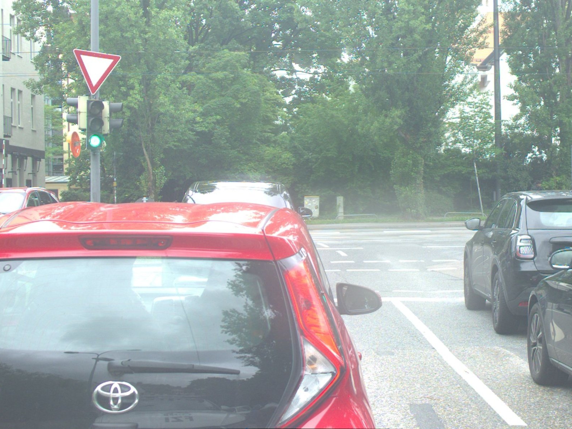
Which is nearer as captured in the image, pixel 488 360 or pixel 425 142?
pixel 488 360

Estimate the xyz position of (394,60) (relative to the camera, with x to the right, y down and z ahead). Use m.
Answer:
(4.41, -6.20, 49.68)

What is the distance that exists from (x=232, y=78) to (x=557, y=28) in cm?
1602

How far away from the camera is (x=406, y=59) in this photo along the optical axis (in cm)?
4945

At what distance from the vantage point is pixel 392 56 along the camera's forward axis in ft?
162

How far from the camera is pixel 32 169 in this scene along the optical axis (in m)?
75.7

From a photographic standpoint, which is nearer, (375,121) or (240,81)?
(375,121)

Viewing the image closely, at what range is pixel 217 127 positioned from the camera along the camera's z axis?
57.8 m

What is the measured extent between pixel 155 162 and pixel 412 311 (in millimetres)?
44680

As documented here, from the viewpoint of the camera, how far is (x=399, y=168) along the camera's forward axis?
58.9 metres

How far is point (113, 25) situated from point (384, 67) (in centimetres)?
1113

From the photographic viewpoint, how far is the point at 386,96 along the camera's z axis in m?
51.8

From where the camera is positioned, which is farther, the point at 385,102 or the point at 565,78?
the point at 565,78

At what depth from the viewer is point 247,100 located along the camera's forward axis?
194 feet

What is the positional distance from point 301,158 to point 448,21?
12364 mm

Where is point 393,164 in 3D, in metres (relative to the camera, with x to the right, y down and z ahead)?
(5.20, -2.39, 59.15)

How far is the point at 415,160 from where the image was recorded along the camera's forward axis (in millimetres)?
52596

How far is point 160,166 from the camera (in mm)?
53123

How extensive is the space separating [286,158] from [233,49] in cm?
904

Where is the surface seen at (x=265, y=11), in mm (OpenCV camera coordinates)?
(-1117, -11131, 67778)

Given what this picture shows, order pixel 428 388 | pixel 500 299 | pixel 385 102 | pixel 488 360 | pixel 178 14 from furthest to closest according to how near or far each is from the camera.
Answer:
pixel 385 102, pixel 178 14, pixel 500 299, pixel 488 360, pixel 428 388

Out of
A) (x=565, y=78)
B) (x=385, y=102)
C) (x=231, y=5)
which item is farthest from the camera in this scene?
(x=231, y=5)

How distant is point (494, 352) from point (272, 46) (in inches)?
2452
